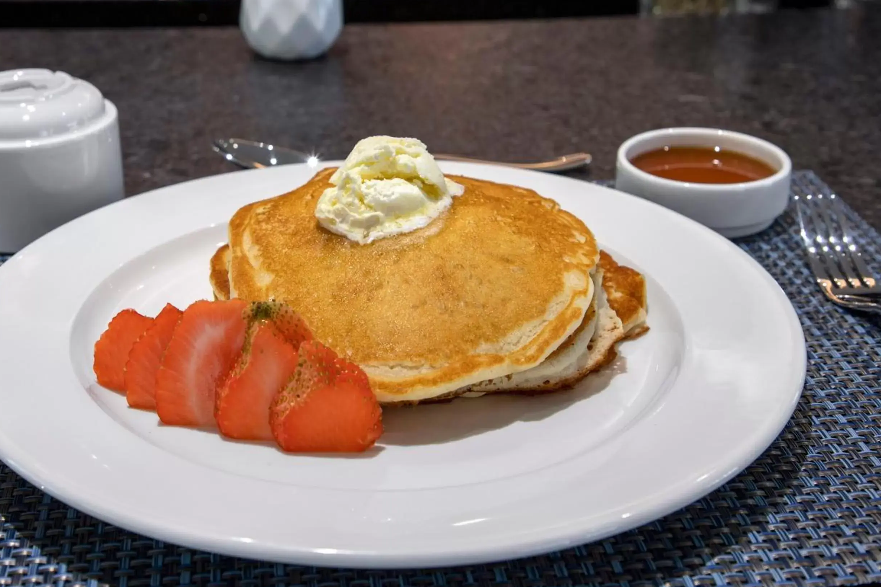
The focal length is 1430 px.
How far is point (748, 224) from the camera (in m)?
0.634
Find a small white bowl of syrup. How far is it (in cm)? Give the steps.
Position in the image: (708, 175)
Endpoints: (619, 158), (790, 193)
Apparent size = √((790 − 619)² + (193 − 158)²) = 175 px
Physical size ≈ 8.1 cm
Distance = focal length × physical size ÷ apparent size = 1430 × 8.1 ÷ 175 = 66.2 cm
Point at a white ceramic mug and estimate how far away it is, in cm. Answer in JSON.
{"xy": [15, 160], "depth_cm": 61.2}
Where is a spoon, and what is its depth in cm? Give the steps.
Position in the image: (294, 157)
Endpoints: (213, 147), (586, 163)
Apparent size = √((586 − 213)² + (163 − 147)²) = 373 px
Physical size ≈ 18.4 cm
Distance = focal length × physical size ÷ apparent size = 1430 × 18.4 ÷ 373 = 70.5 cm
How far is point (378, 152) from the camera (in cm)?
54.3
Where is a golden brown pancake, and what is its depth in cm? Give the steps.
Position in the image: (422, 283)
Endpoints: (211, 274), (594, 293)
Apparent size = √((594 − 211)² + (293 − 274)²) = 383 px
Physical size ≈ 13.9 cm
Distance = focal length × physical size ÷ apparent size = 1430 × 13.9 ÷ 383 = 51.9 cm
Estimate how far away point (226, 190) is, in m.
0.639
